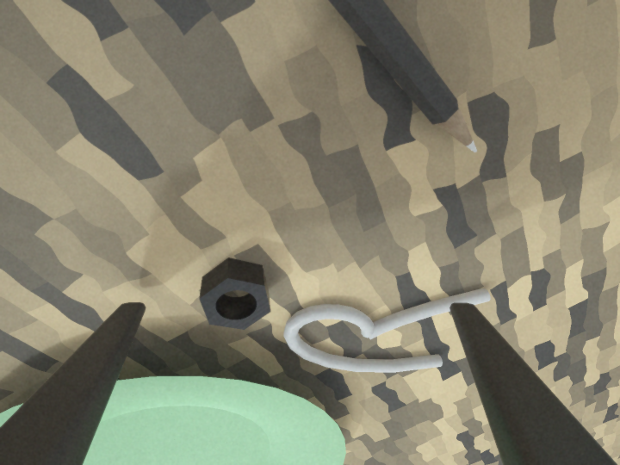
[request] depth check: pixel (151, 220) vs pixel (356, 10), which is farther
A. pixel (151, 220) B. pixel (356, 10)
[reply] A.
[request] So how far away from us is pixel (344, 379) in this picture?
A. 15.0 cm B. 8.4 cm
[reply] A.
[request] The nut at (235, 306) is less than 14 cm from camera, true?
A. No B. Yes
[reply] B.
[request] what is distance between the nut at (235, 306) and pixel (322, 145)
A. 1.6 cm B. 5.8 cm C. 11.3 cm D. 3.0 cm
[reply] B.
